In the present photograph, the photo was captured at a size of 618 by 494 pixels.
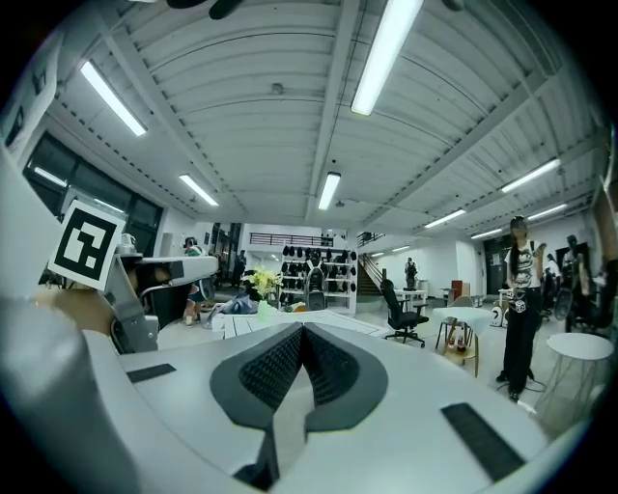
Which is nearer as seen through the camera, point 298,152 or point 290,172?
point 298,152

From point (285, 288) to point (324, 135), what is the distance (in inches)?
126.82

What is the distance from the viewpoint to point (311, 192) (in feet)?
8.979

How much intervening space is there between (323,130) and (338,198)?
77.13 inches

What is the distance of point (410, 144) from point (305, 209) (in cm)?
286.3

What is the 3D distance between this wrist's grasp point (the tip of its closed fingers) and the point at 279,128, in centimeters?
222.3

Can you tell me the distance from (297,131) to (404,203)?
264.3cm

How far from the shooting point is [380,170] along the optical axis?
2.142 m

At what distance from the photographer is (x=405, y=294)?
128.57 inches

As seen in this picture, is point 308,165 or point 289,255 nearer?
point 308,165

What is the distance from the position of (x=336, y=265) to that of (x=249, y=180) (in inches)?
113.10

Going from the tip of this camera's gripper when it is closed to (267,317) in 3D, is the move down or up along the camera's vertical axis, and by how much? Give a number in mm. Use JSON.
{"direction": "down", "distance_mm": 373}

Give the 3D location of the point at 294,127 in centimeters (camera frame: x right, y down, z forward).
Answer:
(-13.5, -159.3, 153.8)

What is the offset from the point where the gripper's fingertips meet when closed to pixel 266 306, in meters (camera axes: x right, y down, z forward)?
(-0.216, 0.264, 0.693)

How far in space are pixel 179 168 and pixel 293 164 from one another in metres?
2.252

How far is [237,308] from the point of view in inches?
47.96

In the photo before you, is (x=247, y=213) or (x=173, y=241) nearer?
(x=173, y=241)

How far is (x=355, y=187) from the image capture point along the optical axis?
2750 millimetres

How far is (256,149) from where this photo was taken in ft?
6.234

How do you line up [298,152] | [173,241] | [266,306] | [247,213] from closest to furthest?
[266,306]
[298,152]
[173,241]
[247,213]

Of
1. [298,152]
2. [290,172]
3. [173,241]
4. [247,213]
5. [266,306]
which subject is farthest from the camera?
[247,213]

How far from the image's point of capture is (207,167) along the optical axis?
6.804 ft

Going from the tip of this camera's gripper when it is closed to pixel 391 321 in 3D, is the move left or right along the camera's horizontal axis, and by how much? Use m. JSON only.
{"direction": "right", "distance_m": 1.374}

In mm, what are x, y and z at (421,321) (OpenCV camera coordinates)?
(1736, 1043, 1698)

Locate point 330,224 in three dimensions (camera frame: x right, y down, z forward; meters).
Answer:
(0.814, -0.854, 4.459)

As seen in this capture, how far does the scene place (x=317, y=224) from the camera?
4462 mm

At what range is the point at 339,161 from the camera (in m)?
2.102
